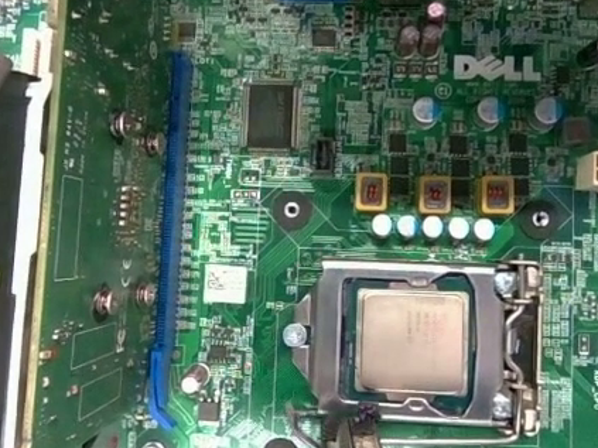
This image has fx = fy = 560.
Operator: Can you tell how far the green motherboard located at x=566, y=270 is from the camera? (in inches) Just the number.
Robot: 6.6
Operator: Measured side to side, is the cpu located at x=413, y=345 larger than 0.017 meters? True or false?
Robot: True.
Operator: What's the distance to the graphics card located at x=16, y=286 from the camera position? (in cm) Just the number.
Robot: 10.5
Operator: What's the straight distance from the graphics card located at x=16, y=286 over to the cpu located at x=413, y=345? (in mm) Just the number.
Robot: 106
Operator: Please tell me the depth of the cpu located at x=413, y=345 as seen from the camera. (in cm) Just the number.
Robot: 16.2
